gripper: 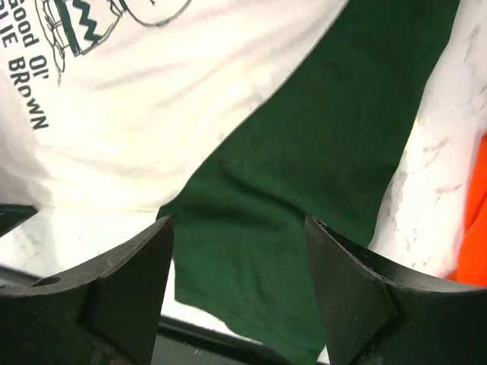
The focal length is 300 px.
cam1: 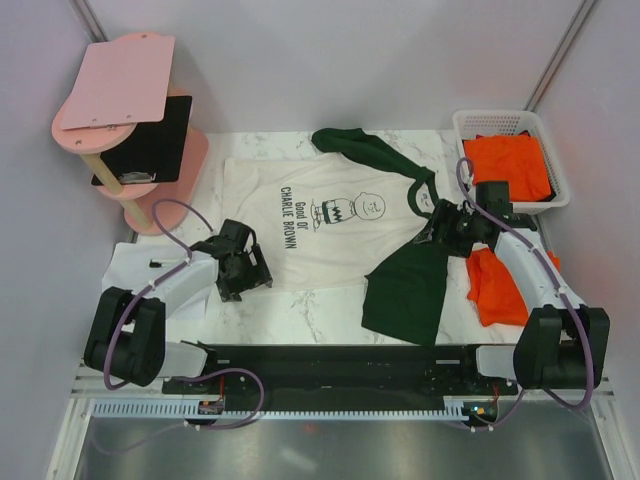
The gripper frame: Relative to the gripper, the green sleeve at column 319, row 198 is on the right.
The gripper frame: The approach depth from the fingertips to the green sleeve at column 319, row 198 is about 7.3 cm.
